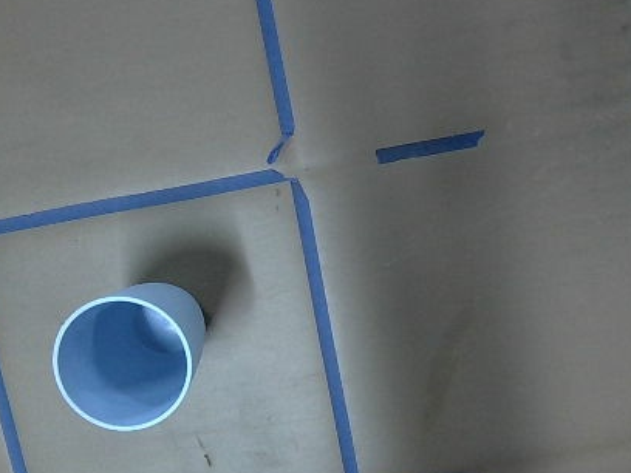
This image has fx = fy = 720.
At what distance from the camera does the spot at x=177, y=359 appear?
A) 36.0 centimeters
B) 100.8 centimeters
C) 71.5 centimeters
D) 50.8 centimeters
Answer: D
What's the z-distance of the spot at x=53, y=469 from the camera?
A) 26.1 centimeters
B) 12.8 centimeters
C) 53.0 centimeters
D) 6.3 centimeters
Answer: C
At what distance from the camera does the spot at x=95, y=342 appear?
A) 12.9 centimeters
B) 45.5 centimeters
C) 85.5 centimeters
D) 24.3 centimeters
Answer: B
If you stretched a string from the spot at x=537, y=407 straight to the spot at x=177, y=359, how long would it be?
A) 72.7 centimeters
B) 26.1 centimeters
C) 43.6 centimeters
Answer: B
